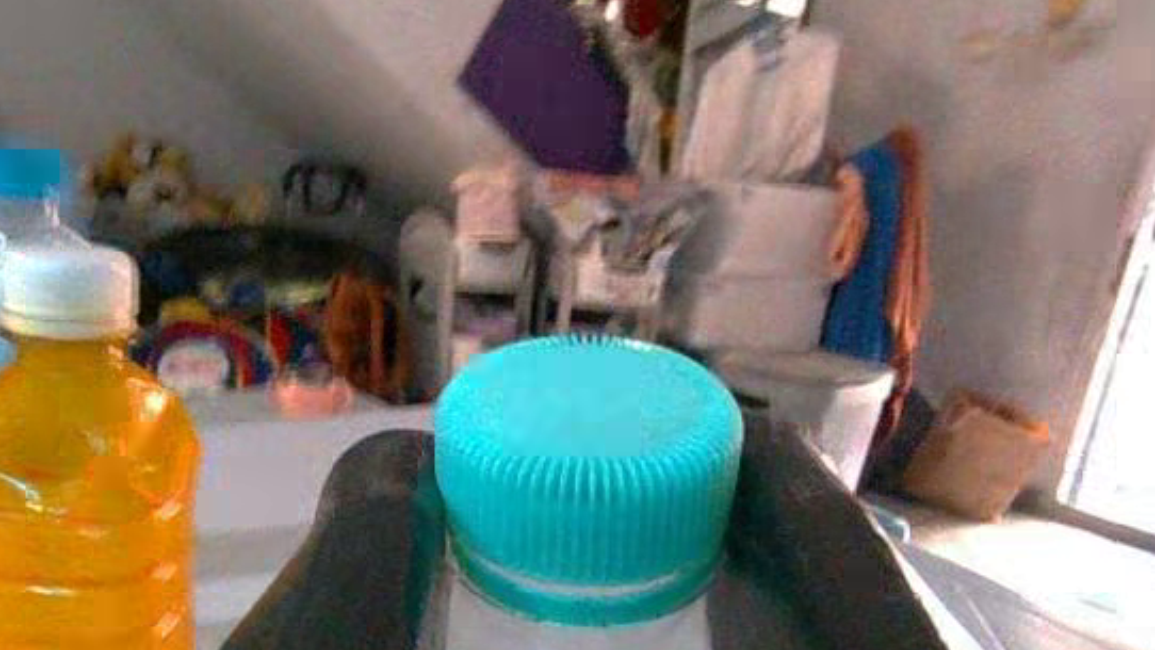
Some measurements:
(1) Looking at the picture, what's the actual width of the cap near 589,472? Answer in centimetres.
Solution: 2.9 centimetres
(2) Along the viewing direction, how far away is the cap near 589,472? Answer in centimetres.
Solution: 7.4 centimetres
